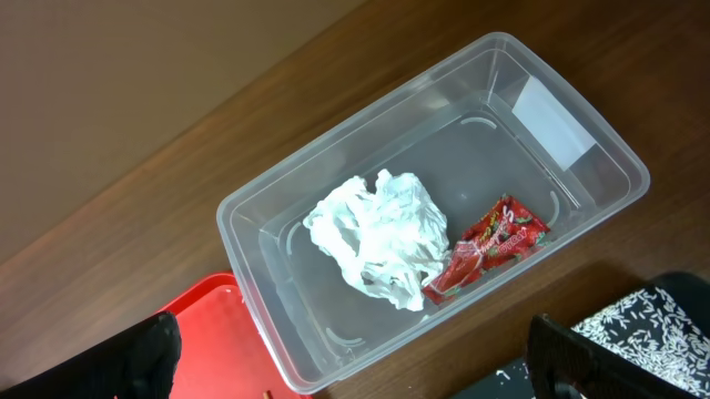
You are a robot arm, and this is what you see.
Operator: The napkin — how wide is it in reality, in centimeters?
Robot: 12.1cm
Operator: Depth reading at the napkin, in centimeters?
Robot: 35.8cm
